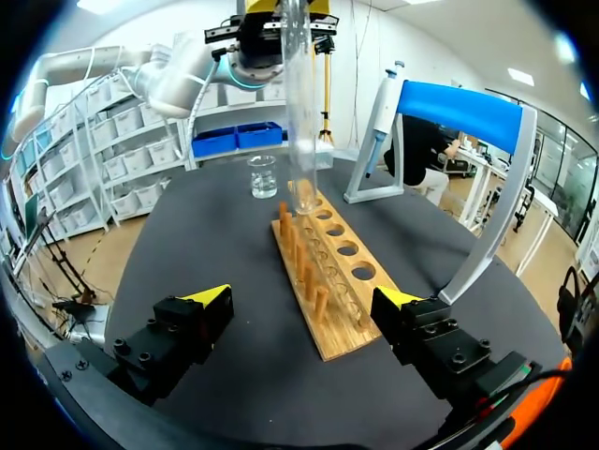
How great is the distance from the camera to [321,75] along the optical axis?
6.157 feet

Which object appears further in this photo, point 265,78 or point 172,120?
point 172,120

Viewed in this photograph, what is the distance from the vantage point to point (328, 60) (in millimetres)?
1527

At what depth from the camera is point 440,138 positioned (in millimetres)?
1189

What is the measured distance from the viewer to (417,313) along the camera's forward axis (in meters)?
0.06

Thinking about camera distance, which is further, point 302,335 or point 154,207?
point 154,207

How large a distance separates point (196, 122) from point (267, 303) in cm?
231.2

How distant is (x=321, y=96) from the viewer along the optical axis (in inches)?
79.77

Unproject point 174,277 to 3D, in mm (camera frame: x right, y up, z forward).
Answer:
(-199, -90, 249)

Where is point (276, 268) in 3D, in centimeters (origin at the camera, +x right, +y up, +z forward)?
(-3.8, -7.0, 27.3)

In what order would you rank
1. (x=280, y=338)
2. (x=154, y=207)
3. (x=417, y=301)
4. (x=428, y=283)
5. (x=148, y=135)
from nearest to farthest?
(x=417, y=301) < (x=280, y=338) < (x=428, y=283) < (x=154, y=207) < (x=148, y=135)

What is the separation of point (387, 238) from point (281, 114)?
222.8cm

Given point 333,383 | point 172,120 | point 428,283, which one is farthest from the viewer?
point 172,120

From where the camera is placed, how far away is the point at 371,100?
2277mm

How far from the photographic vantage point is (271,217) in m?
0.38

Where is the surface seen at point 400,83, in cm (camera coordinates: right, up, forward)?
(16.5, 22.9, 24.9)

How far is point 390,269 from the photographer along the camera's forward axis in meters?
0.26

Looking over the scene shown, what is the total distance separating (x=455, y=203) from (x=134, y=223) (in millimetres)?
3840

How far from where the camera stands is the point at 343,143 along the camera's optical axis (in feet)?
8.28

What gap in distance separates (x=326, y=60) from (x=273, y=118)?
0.93m

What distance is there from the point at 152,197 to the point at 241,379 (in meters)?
2.17

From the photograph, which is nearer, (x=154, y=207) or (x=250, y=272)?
(x=250, y=272)

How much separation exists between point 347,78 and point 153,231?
2.62 m
